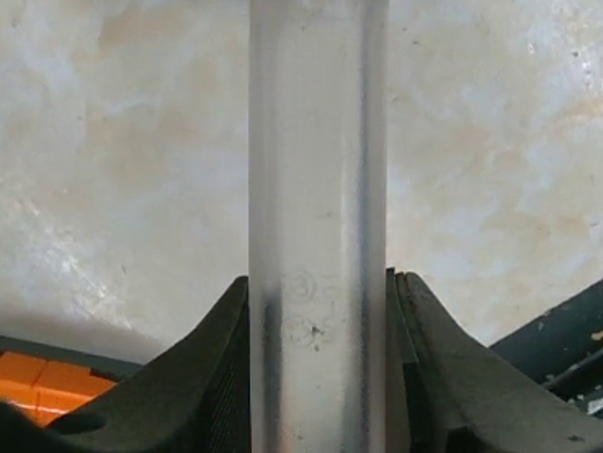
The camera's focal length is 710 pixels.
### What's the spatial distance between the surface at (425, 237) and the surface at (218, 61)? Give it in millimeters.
101 mm.

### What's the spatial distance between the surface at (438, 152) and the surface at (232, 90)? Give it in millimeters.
79 mm.

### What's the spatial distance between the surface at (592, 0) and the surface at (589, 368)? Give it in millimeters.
147 mm.

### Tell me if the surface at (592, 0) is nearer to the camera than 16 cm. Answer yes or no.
No.

